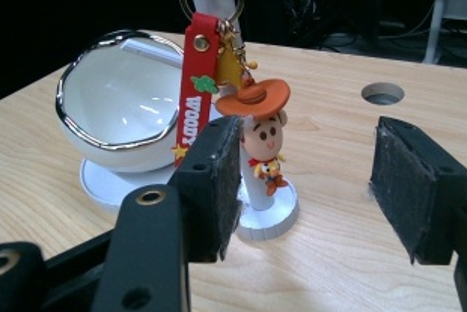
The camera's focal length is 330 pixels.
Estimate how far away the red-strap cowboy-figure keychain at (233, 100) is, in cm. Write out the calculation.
Real size ≈ 6.0 cm
Edges: (179, 105), (288, 97)
Size in the image = sqrt((288 - 179)^2 + (105 - 97)^2) = 109 px
Distance from the camera = focal length * real size / size in the image = 330 * 6.0 / 109 = 18.2 cm
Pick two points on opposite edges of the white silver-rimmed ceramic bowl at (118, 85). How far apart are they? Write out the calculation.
Real size ≈ 12.4 cm
Edges: (110, 169), (124, 31)
Size in the image = sqrt((124 - 110)^2 + (169 - 31)^2) = 139 px
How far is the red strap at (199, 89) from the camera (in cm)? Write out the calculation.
Real size ≈ 1.9 cm
Edges: (181, 88), (216, 91)
Size in the image = sqrt((216 - 181)^2 + (91 - 88)^2) = 35 px
Distance from the camera = focal length * real size / size in the image = 330 * 1.9 / 35 = 17.9 cm
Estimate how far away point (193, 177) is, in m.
0.07
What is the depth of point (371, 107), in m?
0.38
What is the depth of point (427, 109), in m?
0.36
